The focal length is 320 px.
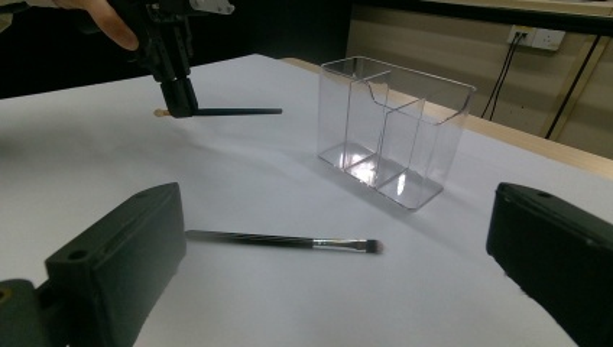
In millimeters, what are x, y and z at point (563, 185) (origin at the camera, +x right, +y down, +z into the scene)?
(257, 13, 312)

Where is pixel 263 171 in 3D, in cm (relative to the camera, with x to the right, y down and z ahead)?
(-4.4, -0.1, 32.7)

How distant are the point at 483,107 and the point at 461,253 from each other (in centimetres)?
140.4

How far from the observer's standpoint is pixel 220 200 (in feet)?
0.938

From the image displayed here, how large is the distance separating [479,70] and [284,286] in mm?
1481

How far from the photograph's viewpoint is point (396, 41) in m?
1.594

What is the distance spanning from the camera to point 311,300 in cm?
20.3

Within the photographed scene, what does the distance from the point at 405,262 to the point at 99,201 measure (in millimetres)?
269

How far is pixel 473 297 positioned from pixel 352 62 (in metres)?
0.232

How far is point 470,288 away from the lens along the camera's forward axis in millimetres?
211

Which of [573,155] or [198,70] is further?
[198,70]

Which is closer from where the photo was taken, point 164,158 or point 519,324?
point 519,324

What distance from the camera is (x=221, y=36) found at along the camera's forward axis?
1.002 meters

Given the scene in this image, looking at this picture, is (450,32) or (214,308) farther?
(450,32)

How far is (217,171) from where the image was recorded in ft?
1.069

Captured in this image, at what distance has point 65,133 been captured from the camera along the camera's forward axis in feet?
1.274

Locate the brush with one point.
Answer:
(239, 112)

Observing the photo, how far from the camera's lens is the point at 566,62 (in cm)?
114.9
